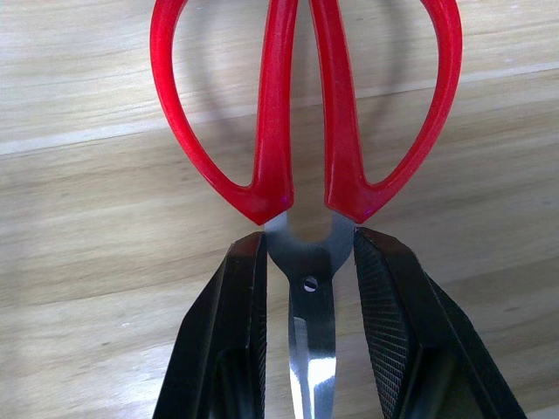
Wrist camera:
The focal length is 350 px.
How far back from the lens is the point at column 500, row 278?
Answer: roughly 0.14 m
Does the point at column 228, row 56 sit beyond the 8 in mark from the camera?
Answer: no
